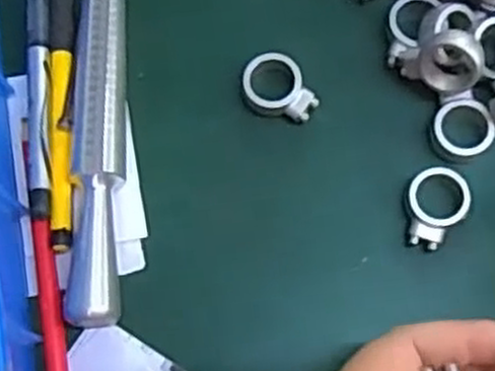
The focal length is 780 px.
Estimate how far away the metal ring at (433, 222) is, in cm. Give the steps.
Endpoints: (437, 166), (436, 250)
Actual size ≈ 3.5 cm
Size in the image = √((437 − 436)² + (250 − 166)²) = 84 px
Distance = focal length × actual size ÷ size in the image = 780 × 3.5 ÷ 84 = 32.5 cm
